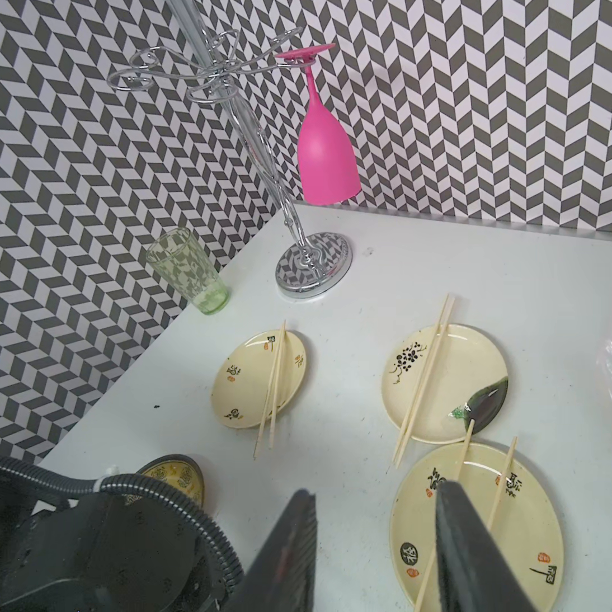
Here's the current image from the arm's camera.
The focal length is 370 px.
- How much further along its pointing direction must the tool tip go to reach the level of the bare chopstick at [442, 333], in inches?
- Approximately 14.4 inches.
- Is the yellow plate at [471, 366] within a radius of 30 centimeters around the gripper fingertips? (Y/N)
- N
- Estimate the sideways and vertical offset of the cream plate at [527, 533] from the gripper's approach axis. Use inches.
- In the end effector's frame, pointing the fingers straight at the cream plate at [527, 533] calls for a shift of 6.2 inches to the right and 9.7 inches down.
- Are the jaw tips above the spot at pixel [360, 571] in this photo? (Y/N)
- Y.
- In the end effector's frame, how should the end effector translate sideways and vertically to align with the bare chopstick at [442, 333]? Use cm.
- The gripper should go 12.1 centimeters to the right and 18.5 centimeters down.
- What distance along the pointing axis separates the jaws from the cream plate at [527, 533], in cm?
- Still 15.0 centimeters.
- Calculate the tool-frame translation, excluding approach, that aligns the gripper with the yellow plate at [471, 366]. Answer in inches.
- The alignment correction needed for the yellow plate at [471, 366] in the tool frame is 5.9 inches to the right and 7.8 inches down.
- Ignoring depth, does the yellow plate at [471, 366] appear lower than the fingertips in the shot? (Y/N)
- N.
